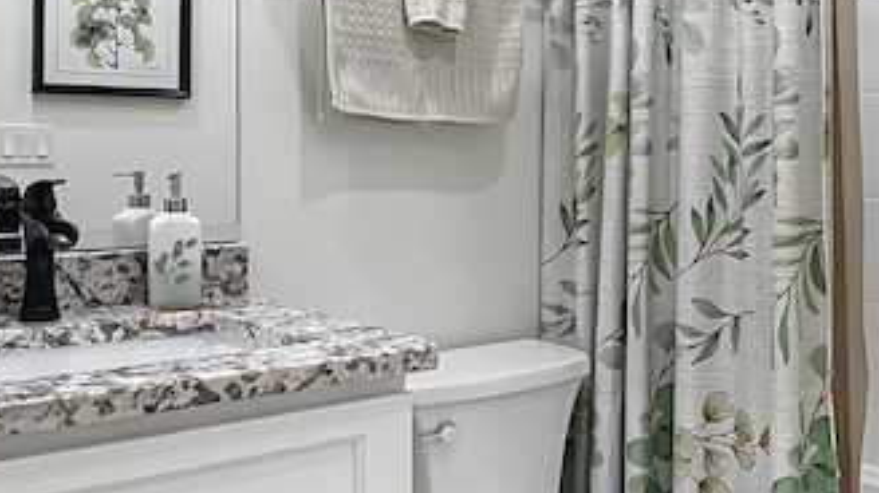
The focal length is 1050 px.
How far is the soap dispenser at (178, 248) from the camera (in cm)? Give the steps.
Endpoints: (174, 172), (174, 309)
Actual size ≈ 20.8 cm
Size in the image = 309 - 172 = 137 px
Distance from the camera = focal length × actual size / size in the image = 1050 × 20.8 / 137 = 159.4 cm
